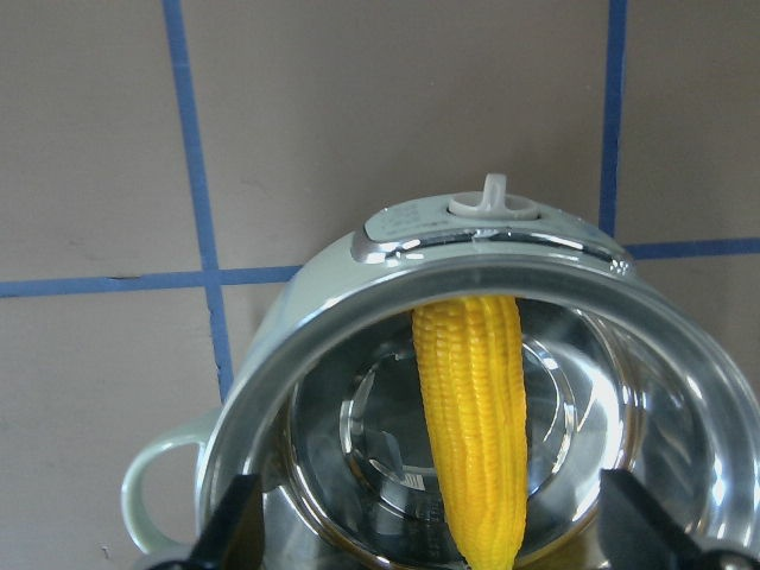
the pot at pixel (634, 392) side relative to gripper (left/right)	right
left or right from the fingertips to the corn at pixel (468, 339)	right
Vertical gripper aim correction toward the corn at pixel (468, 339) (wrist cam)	up
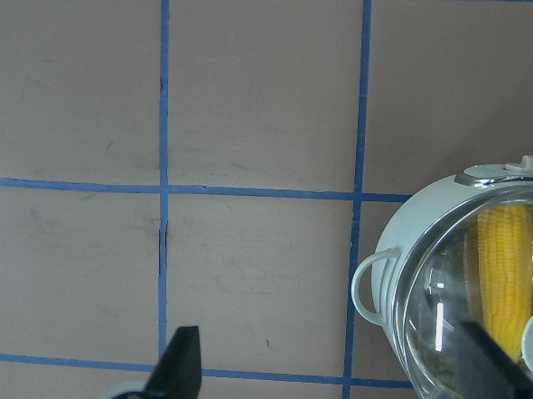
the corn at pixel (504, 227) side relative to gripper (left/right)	right
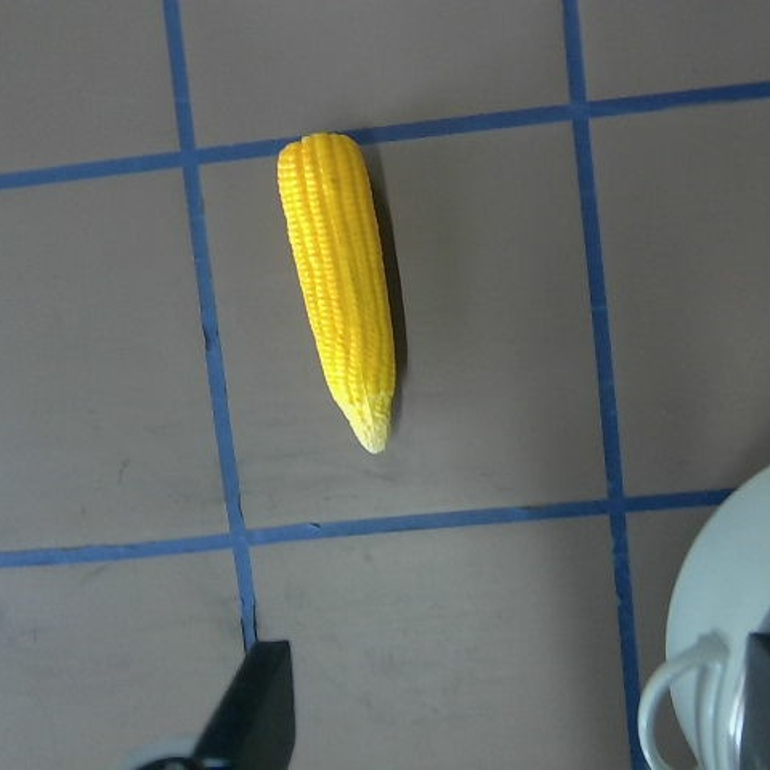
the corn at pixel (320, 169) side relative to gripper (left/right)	left
